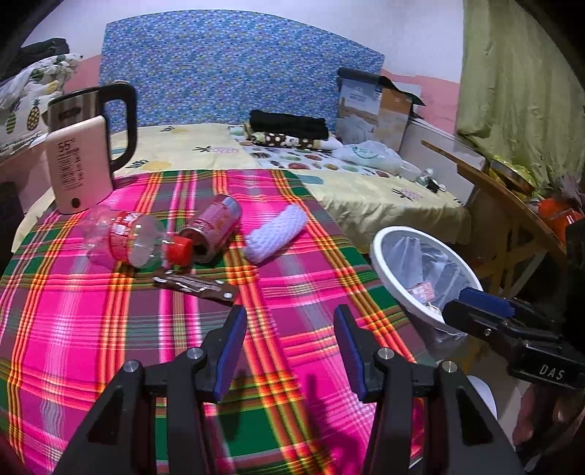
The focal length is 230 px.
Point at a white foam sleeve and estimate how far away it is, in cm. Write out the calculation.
Pixel: (276, 232)
Opposite edges: (266, 222), (283, 247)
Size in the image = sqrt((283 - 266)^2 + (247 - 222)^2) = 30 px
Physical size ≈ 3.7 cm
Depth = focal length * physical size / size in the image = 230 * 3.7 / 30 = 28.4 cm
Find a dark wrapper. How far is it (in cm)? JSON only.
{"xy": [197, 287], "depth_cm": 21.1}
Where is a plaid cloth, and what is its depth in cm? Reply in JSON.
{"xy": [293, 365], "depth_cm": 17.3}
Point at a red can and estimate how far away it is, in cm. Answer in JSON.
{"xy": [216, 227], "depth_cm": 23.6}
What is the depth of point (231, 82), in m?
1.043
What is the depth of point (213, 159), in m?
0.744
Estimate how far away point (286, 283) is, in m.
0.248
